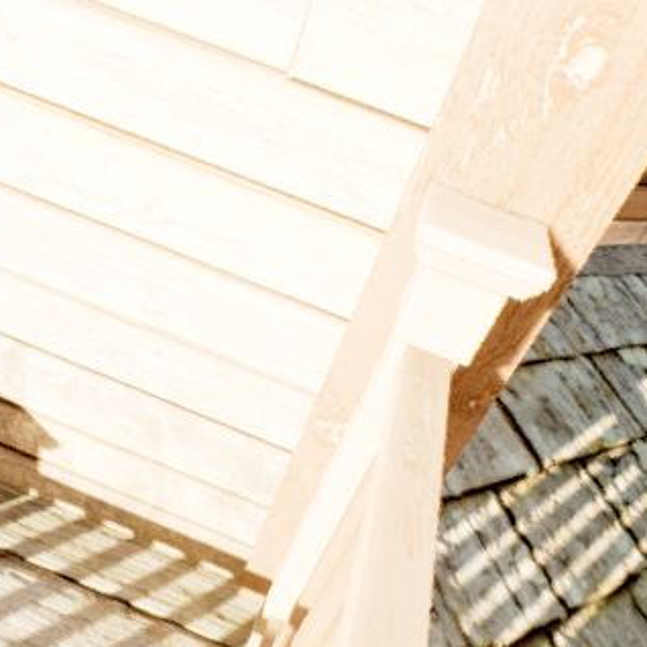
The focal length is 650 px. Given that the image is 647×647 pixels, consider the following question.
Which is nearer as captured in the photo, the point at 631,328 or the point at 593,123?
the point at 593,123

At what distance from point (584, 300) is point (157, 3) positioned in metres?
1.88

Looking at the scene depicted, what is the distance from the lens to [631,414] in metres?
2.07

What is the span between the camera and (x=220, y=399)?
125 cm

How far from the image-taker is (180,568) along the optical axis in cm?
148

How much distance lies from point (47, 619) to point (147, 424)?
0.47 m

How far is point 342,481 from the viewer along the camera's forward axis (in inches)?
41.8

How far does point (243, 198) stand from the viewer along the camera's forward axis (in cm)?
105

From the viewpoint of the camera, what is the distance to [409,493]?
0.67 metres

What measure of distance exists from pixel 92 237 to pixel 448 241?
649 millimetres

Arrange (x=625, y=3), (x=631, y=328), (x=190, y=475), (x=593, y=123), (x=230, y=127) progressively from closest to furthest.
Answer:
1. (x=625, y=3)
2. (x=593, y=123)
3. (x=230, y=127)
4. (x=190, y=475)
5. (x=631, y=328)

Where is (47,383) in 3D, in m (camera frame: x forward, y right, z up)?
(1.32, -0.58, -0.13)

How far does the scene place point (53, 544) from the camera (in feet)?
4.65

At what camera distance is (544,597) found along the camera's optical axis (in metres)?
1.44

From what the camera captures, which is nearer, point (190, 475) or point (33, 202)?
point (33, 202)

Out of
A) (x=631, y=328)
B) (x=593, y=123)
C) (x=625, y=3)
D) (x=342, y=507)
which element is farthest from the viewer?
(x=631, y=328)

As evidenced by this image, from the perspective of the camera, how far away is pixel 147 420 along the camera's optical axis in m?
1.31

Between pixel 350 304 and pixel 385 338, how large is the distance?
83 mm

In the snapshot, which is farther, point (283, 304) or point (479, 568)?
point (479, 568)

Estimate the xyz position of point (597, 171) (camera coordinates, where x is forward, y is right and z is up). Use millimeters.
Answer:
(903, 349, 190)

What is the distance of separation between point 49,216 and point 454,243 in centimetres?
72

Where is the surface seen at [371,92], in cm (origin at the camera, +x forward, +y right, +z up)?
(94, 6, 31)

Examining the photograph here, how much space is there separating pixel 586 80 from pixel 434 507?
1.82 feet
